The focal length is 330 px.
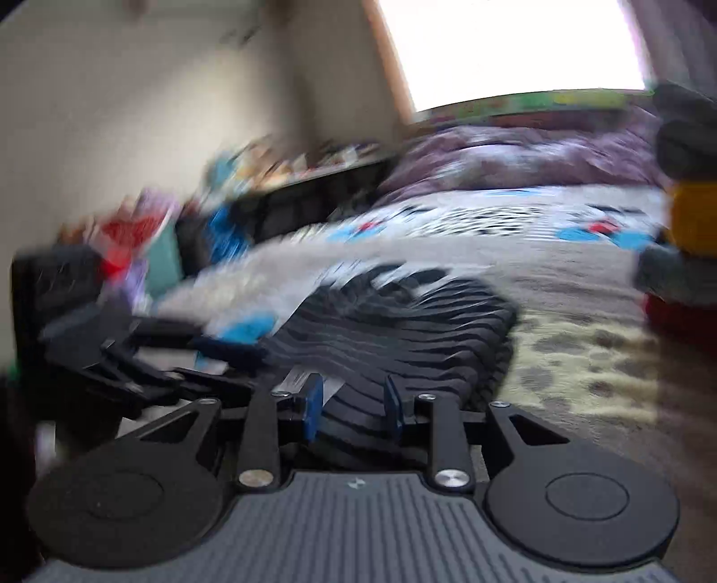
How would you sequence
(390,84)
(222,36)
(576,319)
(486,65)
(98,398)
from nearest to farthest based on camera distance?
1. (98,398)
2. (576,319)
3. (486,65)
4. (390,84)
5. (222,36)

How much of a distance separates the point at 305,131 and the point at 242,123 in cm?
54.1

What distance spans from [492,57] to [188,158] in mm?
1871

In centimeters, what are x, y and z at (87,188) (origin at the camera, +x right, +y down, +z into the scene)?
(-148.7, -63.7, 134.9)

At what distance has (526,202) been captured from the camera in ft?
1.92

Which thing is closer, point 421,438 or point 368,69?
point 421,438

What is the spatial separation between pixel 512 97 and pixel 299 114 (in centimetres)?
135.8

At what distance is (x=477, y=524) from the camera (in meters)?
0.04

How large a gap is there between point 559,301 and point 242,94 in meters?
2.61

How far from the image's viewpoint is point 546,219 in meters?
0.46

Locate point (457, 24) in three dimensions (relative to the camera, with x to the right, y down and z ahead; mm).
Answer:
(534, -1420, 1202)

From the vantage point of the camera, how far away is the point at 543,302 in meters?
0.27

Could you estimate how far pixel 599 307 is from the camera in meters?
0.23

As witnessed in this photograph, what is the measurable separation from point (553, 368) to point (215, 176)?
2159mm

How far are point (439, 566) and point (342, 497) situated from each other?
0.88 inches

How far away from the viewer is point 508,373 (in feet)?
0.69

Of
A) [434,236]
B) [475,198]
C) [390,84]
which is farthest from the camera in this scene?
[390,84]

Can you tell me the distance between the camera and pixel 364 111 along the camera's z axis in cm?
171.6

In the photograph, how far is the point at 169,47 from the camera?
5.151 ft

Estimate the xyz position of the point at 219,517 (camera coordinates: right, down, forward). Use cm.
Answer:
(-2.2, 3.5, 4.4)

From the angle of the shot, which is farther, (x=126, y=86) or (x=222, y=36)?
(x=222, y=36)

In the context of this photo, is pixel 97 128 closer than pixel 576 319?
No

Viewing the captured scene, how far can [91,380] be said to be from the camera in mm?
148
